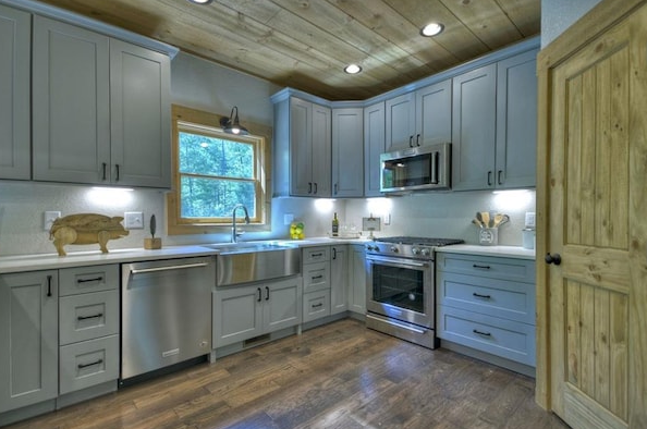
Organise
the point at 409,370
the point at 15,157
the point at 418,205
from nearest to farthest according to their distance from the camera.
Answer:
the point at 15,157, the point at 409,370, the point at 418,205

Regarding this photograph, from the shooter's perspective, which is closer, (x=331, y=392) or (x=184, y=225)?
(x=331, y=392)

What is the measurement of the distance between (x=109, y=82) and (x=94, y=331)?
1.70m

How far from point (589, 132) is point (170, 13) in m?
2.79

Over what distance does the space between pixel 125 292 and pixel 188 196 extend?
117 cm

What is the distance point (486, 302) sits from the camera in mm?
2506

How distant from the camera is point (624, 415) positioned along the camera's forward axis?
56.5 inches

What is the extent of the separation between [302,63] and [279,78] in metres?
0.45

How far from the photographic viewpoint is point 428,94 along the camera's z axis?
314 cm

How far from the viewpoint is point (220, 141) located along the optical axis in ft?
10.7

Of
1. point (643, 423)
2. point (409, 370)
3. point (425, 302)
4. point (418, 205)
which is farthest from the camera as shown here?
point (418, 205)

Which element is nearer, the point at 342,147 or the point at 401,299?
the point at 401,299

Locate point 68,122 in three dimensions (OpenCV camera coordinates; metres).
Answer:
(-1.70, -0.61, 2.05)

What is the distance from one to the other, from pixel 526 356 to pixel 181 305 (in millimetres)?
2561

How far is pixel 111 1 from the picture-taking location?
86.1 inches

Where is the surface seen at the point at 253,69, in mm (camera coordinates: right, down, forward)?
(-737, -1513, 3286)

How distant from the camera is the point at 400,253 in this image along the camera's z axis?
3012 millimetres

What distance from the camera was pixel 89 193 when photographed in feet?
7.74

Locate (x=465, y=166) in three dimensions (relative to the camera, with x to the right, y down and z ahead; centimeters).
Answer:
(129, -44, 289)

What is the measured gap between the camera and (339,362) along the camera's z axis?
2506 mm

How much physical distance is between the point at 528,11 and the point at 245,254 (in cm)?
285

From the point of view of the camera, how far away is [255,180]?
138 inches

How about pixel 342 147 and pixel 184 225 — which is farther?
pixel 342 147
